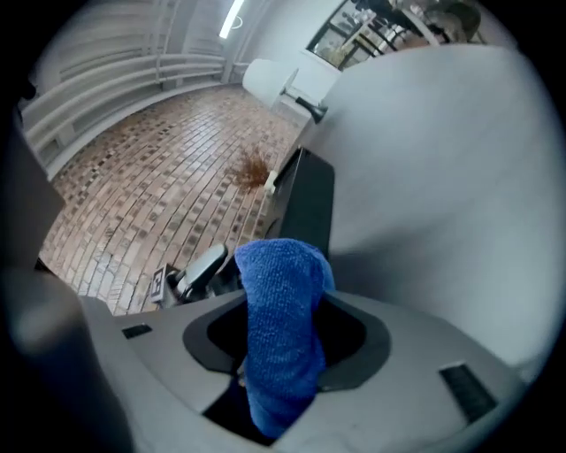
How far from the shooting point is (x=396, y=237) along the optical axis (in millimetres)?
105

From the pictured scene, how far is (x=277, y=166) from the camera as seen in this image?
116.8 centimetres

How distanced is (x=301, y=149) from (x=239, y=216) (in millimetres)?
630

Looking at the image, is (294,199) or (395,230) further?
(294,199)

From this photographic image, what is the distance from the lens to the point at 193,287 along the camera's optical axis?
0.171m

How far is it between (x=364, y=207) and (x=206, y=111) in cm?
185.3

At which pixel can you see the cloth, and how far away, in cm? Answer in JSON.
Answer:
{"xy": [284, 284], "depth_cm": 7.9}

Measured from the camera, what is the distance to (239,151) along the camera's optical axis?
3.349ft

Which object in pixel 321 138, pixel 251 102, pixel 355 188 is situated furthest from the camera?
pixel 251 102

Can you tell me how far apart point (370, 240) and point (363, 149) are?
0.159m

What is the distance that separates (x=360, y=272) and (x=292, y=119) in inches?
111.92

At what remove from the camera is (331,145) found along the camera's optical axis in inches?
11.99

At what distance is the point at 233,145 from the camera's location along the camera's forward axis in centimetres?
102.1

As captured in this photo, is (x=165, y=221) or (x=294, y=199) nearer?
(x=294, y=199)

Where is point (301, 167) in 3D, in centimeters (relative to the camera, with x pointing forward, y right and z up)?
(20.3, 2.7, 9.1)

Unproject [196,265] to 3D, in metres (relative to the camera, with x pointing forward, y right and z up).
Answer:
(0.176, -0.132, -0.063)

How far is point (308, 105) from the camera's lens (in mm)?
467

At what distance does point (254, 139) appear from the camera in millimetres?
1215
